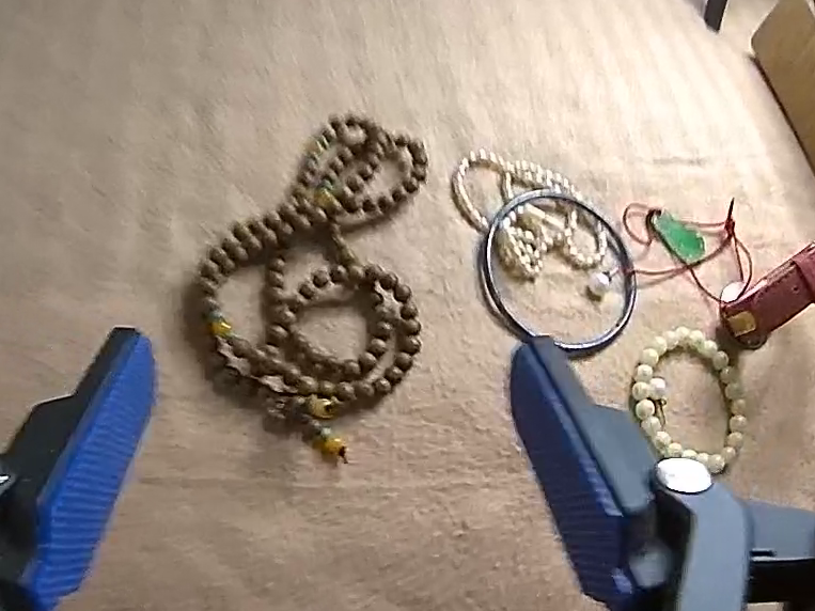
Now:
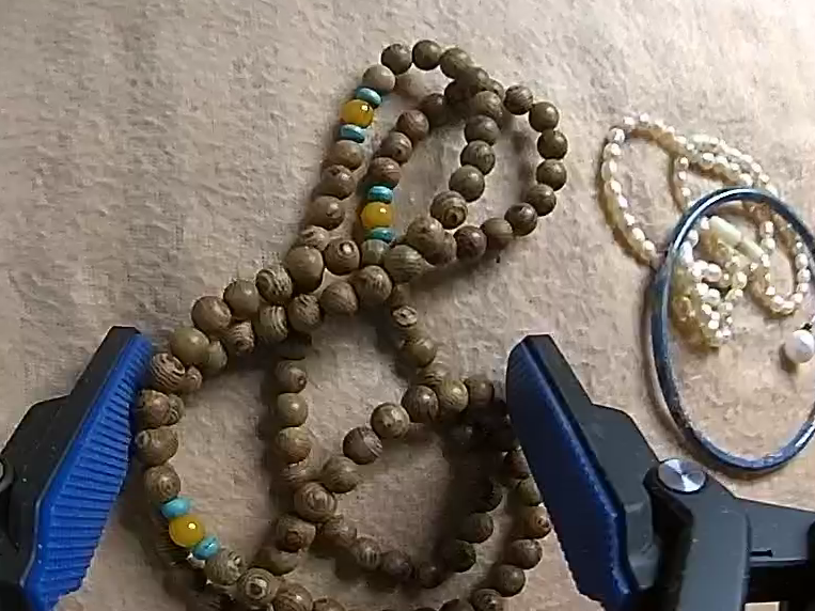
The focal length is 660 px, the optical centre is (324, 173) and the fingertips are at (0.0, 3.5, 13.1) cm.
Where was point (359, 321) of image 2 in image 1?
[315, 242]
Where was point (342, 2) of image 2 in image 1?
[311, 96]
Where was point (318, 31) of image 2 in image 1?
[298, 110]
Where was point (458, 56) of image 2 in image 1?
[371, 122]
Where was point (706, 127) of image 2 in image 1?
[529, 160]
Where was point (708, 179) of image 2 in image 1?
[528, 188]
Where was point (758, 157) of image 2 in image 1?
[568, 177]
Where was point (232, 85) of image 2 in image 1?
[254, 135]
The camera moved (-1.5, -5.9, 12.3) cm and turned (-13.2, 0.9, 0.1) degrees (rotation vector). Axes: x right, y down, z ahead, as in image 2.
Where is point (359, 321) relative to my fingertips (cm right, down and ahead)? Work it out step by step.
In image 1: (315, 242)
Lens distortion: small
Corrected for the turn = (315, 242) rotated by (13.2, -0.9, -0.1) degrees = (305, 89)
Disparity in y = 89 - 321 = -232 px
Pixels from centre = 89 - 173 = -84 px
Depth = (focal length * move down - pixels from centre * move ahead) / disparity = (660 * (-5.9) - (-84) * 12.3) / (-232) = (-3894 - (-1033.2)) / (-232) = -2860.8 / (-232) = 12.3 cm
Right of the camera = (x - centre x) * depth / focal length = (359 - 324) * 12.3 / 660 = 0.7 cm
Down from the camera = (y - centre y) * depth / focal length = (321 - 173) * 12.3 / 660 = 2.8 cm
From the fingertips = (right, down, depth) - fingertips = (0.7, 2.8, 12.3) - (0.0, 3.5, 13.1) = (0.7, -0.7, -0.8) cm
Would closing now pinch that exact spot? yes
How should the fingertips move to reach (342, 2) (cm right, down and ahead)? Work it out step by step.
In image 1: (311, 96)
Lens distortion: small
Corrected for the turn = (311, 96) rotated by (13.2, -0.9, -0.1) degrees = (299, -65)
Disparity in y = -65 - 2 = -67 px
Pixels from centre = -65 - 173 = -238 px
Depth = (focal length * move down - pixels from centre * move ahead) / disparity = (660 * (-5.9) - (-238) * 12.3) / (-67) = (-3894 - (-2927.4)) / (-67) = -966.6 / (-67) = 14.4 cm
Right of the camera = (x - centre x) * depth / focal length = (342 - 324) * 14.4 / 660 = 0.4 cm
Down from the camera = (y - centre y) * depth / focal length = (2 - 173) * 14.4 / 660 = -3.7 cm
From the fingertips = (right, down, depth) - fingertips = (0.4, -3.7, 14.4) - (0.0, 3.5, 13.1) = (0.4, -7.2, 1.3) cm
Would closing now pinch that exact spot? no
